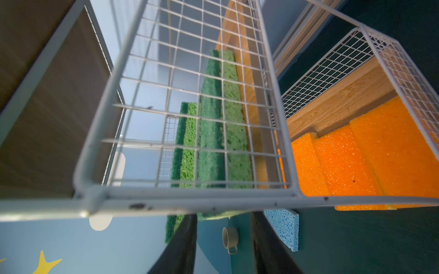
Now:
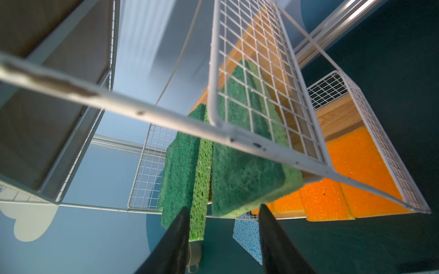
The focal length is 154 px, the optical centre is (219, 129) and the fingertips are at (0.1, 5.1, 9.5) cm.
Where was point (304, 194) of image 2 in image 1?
[331, 181]
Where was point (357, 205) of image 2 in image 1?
[398, 194]
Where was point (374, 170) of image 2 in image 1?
[419, 149]
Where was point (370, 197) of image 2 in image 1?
[416, 183]
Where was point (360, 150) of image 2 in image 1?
[398, 125]
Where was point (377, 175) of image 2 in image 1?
[425, 156]
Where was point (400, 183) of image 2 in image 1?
out of view
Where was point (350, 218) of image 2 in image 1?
[388, 208]
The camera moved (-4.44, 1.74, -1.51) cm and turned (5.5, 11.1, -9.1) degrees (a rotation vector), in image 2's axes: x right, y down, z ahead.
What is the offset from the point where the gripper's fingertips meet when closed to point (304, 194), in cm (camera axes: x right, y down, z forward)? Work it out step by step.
In image 1: (331, 181)
Lens distortion: small
Corrected for the turn = (331, 181) rotated by (-5.5, -11.1, 9.1) degrees = (284, 205)
Disparity in x = 284 - 304 = -20 px
Pixels from centre = 284 - 219 = 65 px
Depth = (focal length · move right - pixels from centre · move ahead) / disparity = (154 · (-4.44) - 65 · (-1.51)) / (-20) = (-683.76 - (-98.15)) / (-20) = -585.61 / (-20) = 29.3 cm
Right of the camera ≈ 16.3 cm
Down from the camera ≈ 11.5 cm
From the fingertips = (right, down, depth) - fingertips = (16.3, 11.5, 29.3) - (0.1, 5.1, 9.5) = (16.2, 6.4, 19.8) cm
If I closed now, would that point be between the fingertips? no
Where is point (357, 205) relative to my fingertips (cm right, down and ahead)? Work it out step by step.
In image 1: (398, 194)
Lens distortion: small
Corrected for the turn = (398, 194) rotated by (-5.5, -11.1, 9.1) degrees = (335, 222)
Disparity in x = 335 - 357 = -22 px
Pixels from centre = 335 - 219 = 116 px
Depth = (focal length · move right - pixels from centre · move ahead) / disparity = (154 · (-4.44) - 116 · (-1.51)) / (-22) = (-683.76 - (-175.16)) / (-22) = -508.6 / (-22) = 23.1 cm
Right of the camera ≈ 20.8 cm
Down from the camera ≈ 10.7 cm
From the fingertips = (right, down, depth) - fingertips = (20.8, 10.7, 23.1) - (0.1, 5.1, 9.5) = (20.7, 5.6, 13.6) cm
If I closed now, would that point be between the fingertips? no
